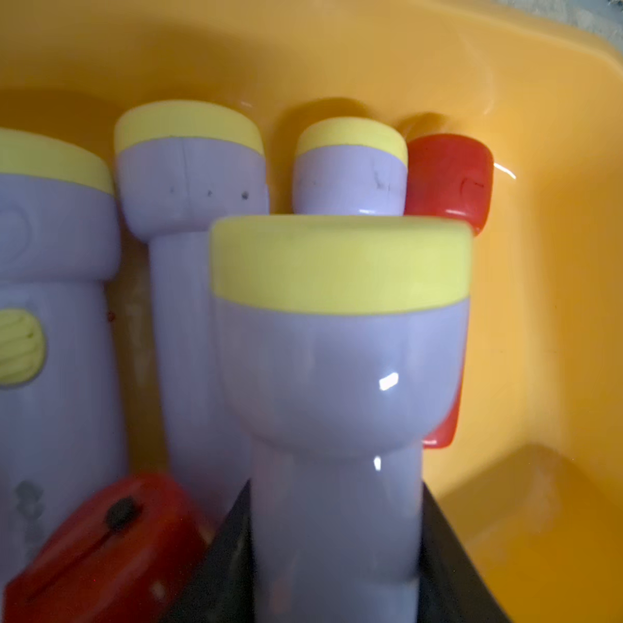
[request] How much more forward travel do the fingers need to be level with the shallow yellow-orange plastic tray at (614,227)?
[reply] around 109 millimeters
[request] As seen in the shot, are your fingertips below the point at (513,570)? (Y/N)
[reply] N
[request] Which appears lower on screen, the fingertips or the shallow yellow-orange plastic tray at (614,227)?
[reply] the fingertips
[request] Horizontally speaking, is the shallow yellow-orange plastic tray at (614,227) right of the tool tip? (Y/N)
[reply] Y
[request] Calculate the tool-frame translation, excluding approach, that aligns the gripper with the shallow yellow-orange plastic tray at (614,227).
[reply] right by 136 millimeters, then up by 41 millimeters
